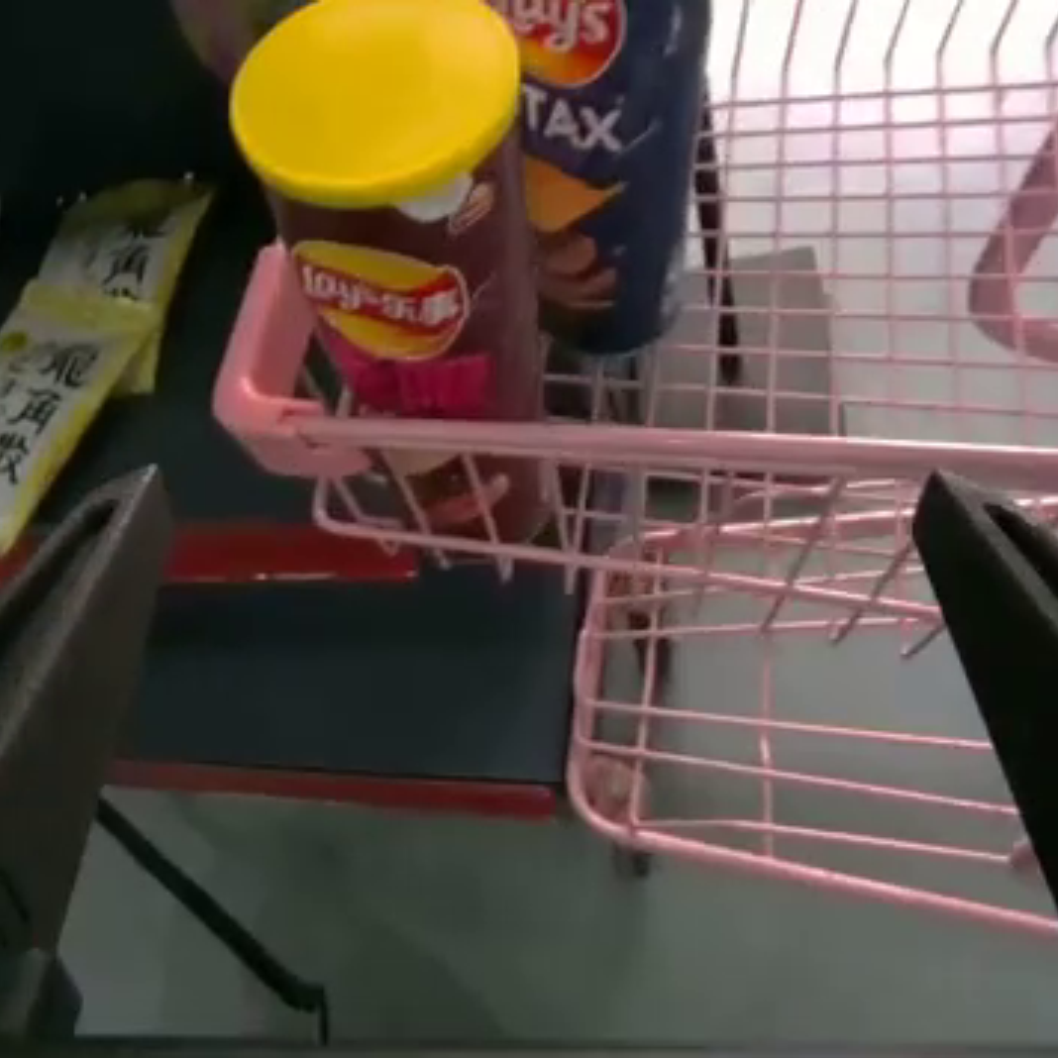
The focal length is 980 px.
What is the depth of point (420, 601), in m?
0.95
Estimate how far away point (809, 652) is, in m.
0.95
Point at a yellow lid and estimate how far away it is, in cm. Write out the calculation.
Pixel: (378, 78)
Edges: (233, 104), (515, 104)
Size in pixels = 515 - 233 = 282 px
Actual size: about 6.7 cm
Depth = focal length * actual size / size in pixels = 980 * 6.7 / 282 = 23.3 cm
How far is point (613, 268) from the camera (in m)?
0.39
